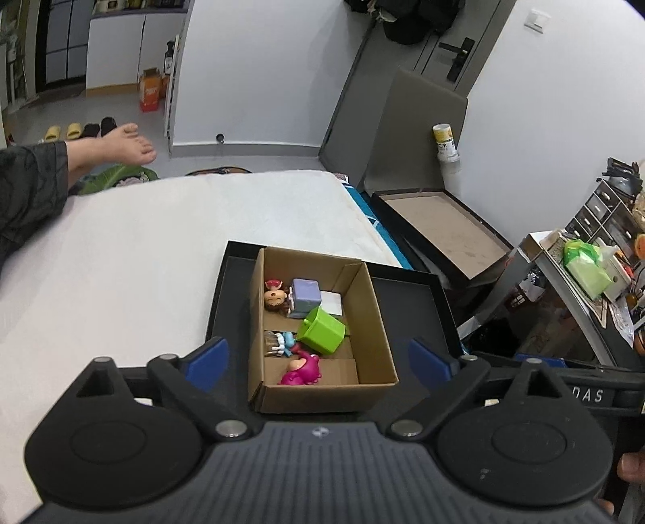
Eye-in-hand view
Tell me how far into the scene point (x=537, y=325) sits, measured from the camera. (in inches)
26.8
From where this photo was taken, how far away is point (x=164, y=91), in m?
1.657
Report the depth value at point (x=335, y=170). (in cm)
170.2
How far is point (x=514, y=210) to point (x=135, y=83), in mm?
2704
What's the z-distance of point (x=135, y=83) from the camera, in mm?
1773
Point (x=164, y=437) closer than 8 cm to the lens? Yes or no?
yes
